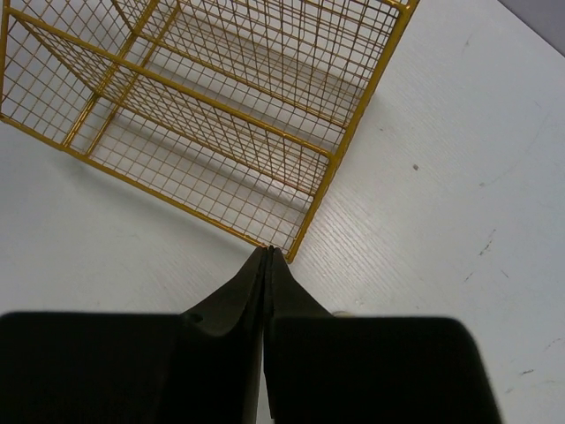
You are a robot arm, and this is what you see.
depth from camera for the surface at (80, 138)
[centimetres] around 38.7 cm
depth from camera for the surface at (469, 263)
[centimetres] around 36.0 cm
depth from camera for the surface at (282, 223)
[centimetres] around 36.9 cm
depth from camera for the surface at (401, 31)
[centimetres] around 18.9 cm
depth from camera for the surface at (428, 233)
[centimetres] around 36.6 cm
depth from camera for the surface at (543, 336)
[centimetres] around 34.8 cm
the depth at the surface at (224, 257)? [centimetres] around 36.5 cm
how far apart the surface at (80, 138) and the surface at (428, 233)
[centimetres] around 39.8 cm
